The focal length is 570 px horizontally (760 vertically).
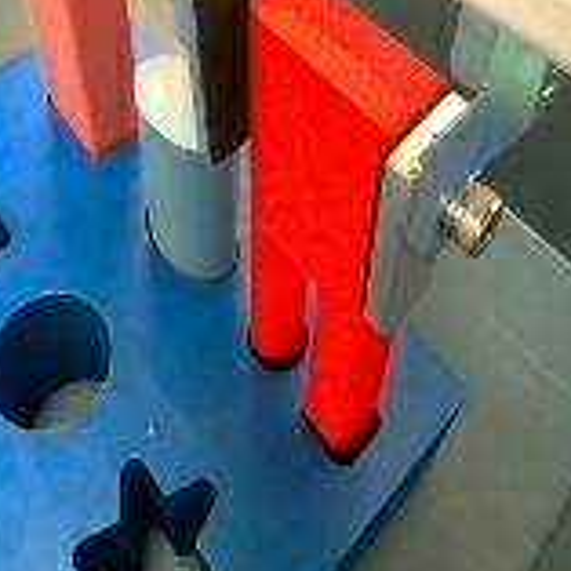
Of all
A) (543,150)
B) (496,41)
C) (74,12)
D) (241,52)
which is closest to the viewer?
(496,41)

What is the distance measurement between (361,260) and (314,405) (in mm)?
65

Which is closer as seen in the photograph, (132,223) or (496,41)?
(496,41)

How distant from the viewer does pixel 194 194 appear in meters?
0.195

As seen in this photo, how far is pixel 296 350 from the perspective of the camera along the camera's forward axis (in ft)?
0.671

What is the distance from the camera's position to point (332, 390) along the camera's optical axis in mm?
173

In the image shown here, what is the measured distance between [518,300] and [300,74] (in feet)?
0.682

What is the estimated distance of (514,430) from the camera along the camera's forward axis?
25.8 centimetres

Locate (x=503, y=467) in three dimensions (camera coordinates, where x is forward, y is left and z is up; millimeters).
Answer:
(249, -97, -61)

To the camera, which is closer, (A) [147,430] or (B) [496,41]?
(B) [496,41]

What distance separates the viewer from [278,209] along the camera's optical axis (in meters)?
0.153

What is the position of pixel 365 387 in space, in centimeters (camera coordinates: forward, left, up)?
(16.8, -2.4, -2.3)

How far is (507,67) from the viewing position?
0.089m

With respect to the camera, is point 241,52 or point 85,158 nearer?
point 241,52

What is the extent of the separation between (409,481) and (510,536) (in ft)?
0.190

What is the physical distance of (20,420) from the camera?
0.225 m

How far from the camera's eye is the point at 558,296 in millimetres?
295

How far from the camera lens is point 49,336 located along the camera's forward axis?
0.227 m

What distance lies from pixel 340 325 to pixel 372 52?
0.055m

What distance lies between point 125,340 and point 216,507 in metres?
0.059

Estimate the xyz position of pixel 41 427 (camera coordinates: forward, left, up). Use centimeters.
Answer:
(23.9, 10.4, -4.6)

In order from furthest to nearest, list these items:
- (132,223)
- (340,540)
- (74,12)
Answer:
1. (132,223)
2. (74,12)
3. (340,540)

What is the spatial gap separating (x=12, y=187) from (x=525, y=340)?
24.3cm
